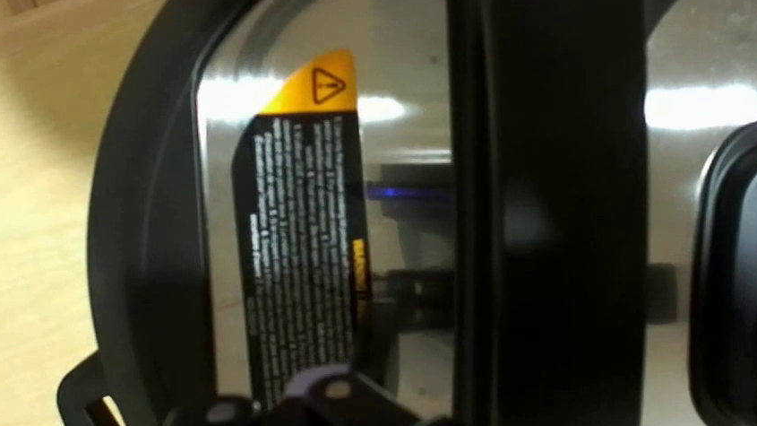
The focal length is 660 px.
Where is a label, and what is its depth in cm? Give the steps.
Position in the image: (299, 203)
Edge pixels: (237, 233), (365, 223)
Apparent size = sqrt((365 - 237)^2 + (233 - 223)^2) = 128 px
Actual size ≈ 3.4 cm
Distance = focal length * actual size / apparent size = 660 * 3.4 / 128 = 17.5 cm
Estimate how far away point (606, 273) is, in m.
0.133
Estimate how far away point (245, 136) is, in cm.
16.9
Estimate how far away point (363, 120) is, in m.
0.168
